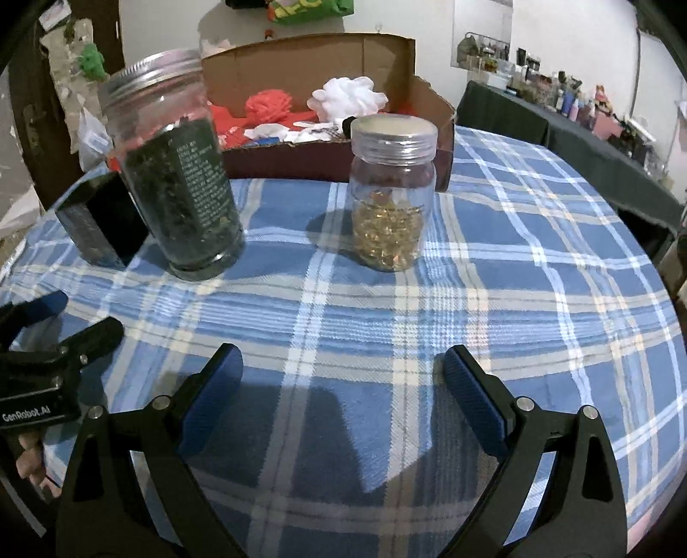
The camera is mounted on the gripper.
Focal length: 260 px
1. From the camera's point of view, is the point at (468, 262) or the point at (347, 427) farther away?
The point at (468, 262).
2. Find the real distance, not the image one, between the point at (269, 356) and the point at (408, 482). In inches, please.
3.2 inches.
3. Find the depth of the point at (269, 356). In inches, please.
4.5 inches.
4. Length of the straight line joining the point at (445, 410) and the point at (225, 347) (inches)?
3.8 inches.
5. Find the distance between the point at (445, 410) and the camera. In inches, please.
3.8 inches.
